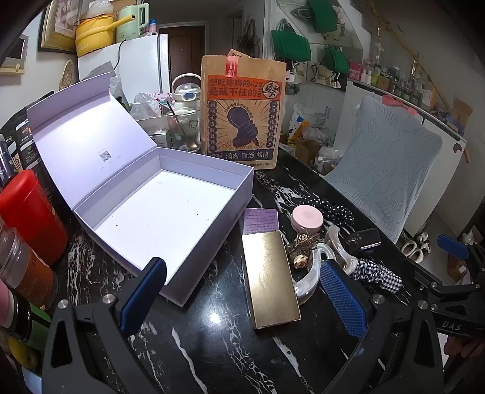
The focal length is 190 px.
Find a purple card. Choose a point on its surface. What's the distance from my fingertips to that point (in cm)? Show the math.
Where the fingertips would meet: pixel (241, 253), depth ≈ 13.1 cm
Purple card: pixel (258, 220), depth ≈ 26.8 cm
Forward = object depth − fingertip depth = 26.8 − 13.1 = 13.7 cm
Right of the fingertips ≈ 2.4 cm
Down from the fingertips ≈ -1.2 cm
Straight-line distance = √(forward² + right² + down²) = √(13.7² + 2.4² + (-1.2)²) = 14.0 cm
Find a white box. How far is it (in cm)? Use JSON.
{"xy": [145, 201], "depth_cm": 30.7}
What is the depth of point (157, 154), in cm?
36.2
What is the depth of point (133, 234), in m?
0.253
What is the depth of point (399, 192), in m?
0.566
